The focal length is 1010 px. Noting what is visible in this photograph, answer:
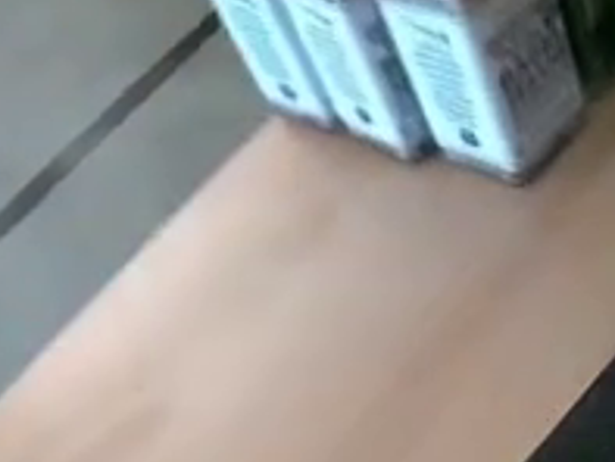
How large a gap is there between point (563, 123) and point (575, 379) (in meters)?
0.10

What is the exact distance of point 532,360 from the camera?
29.2 centimetres

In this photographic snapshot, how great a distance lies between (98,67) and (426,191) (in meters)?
2.11

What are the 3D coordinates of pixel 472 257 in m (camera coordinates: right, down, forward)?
(0.055, 0.009, 0.330)

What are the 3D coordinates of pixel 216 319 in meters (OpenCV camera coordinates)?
(-0.028, 0.030, 0.359)

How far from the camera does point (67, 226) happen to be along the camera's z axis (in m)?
2.00

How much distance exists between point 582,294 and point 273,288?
0.11m

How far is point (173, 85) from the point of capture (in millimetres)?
2209

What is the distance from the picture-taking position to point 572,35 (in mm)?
333

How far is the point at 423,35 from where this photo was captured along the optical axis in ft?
1.02

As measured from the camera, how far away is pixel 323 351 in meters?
0.33

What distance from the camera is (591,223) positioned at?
1.045 feet

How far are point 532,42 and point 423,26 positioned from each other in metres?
0.04

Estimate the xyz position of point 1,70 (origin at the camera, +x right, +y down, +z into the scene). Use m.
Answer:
(-0.677, -0.373, 2.559)

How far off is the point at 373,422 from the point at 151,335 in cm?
9.8

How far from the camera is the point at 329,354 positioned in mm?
328

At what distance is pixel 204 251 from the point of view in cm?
38.7
